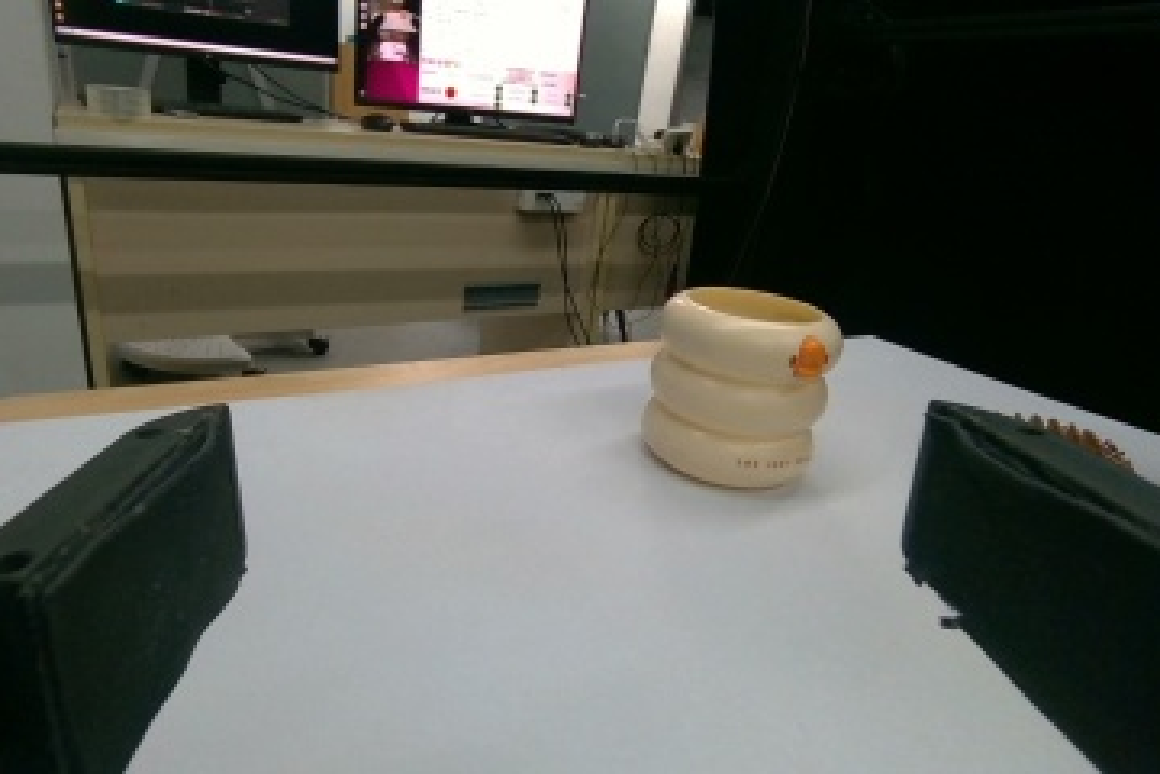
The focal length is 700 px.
- Do you know how wide the cup near [749, 353] is?
- Roughly 9.8 cm.
- How far is the cup near [749, 353] from where the picture was taken?
- It's about 37.0 cm away.
